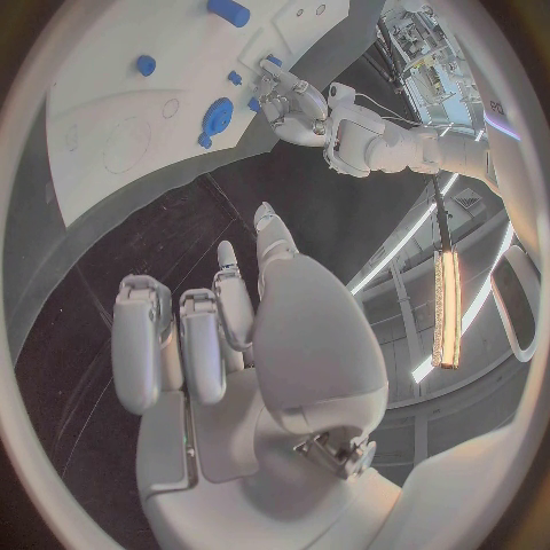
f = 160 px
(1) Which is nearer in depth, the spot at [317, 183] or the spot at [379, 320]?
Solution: spot at [317, 183]
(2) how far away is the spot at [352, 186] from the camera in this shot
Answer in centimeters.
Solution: 97.3
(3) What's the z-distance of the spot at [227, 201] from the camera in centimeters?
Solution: 91.0
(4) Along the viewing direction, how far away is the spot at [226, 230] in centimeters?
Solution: 89.4
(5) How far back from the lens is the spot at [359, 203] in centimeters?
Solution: 103.1
